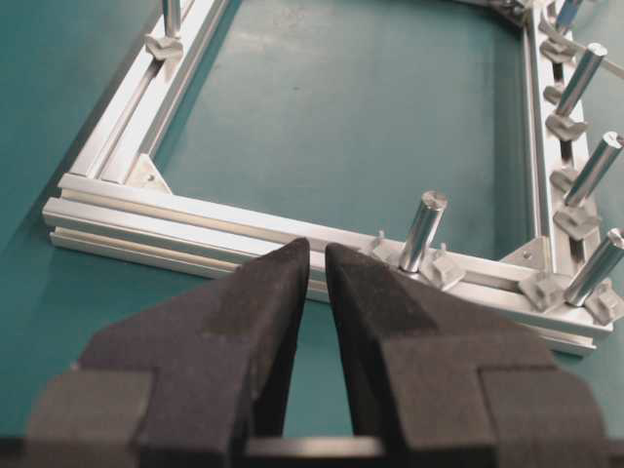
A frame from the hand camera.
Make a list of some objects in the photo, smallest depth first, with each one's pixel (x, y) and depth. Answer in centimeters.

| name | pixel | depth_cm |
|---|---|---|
| silver metal rod | [610, 251] | 29.2 |
| silver metal rod | [427, 219] | 30.0 |
| silver metal rod | [609, 146] | 32.7 |
| silver aluminum frame | [113, 202] | 34.0 |
| silver metal rod | [590, 61] | 38.5 |

